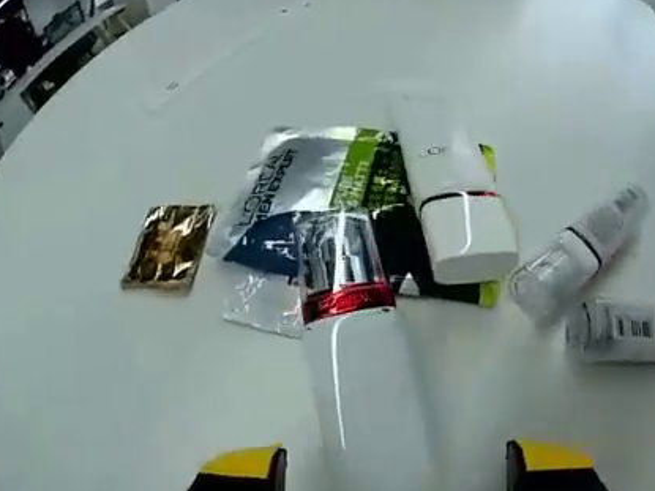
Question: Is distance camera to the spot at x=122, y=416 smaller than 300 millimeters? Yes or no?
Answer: Yes

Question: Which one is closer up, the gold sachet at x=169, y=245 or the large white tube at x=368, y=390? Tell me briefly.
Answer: Looks like the large white tube.

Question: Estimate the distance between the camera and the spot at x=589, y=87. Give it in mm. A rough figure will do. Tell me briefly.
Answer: Approximately 246 millimeters.

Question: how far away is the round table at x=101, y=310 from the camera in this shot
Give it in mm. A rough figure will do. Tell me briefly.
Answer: Estimated at 195 millimeters.

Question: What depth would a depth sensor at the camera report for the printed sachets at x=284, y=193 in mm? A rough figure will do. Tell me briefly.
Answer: Roughly 203 millimeters.

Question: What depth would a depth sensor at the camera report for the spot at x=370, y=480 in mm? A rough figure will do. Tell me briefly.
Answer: Roughly 97 millimeters.

